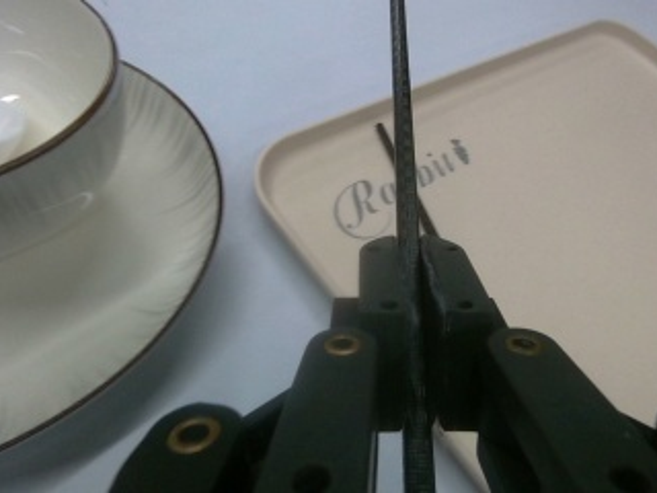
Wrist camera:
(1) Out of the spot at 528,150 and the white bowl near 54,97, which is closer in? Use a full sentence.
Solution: The nearer to the camera, of the spot at 528,150 and the white bowl near 54,97, is the white bowl near 54,97.
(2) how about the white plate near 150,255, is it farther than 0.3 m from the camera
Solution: No
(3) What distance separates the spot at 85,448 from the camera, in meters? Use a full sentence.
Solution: The spot at 85,448 lies at roughly 0.154 m from the camera.
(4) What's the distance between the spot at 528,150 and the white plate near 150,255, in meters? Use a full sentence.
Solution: A string stretched from the spot at 528,150 to the white plate near 150,255 would measure 0.224 m.
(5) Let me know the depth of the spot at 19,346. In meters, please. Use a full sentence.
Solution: The spot at 19,346 lies at roughly 0.162 m from the camera.
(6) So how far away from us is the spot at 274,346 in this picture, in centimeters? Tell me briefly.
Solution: The depth of the spot at 274,346 is 18.3 cm.
